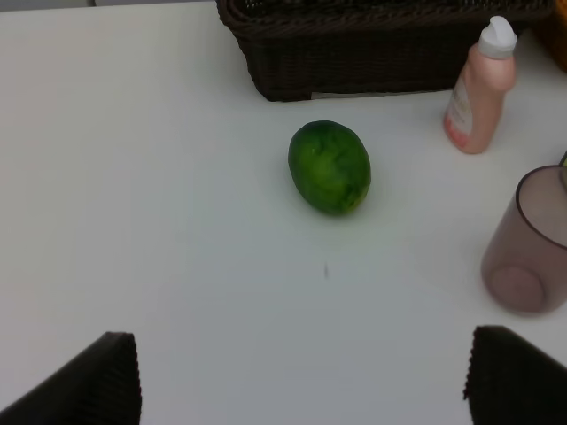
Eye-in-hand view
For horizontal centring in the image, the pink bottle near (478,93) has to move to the left.
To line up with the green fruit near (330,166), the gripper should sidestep right.
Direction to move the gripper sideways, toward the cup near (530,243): right.
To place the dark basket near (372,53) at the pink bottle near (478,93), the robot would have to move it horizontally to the right in the image.
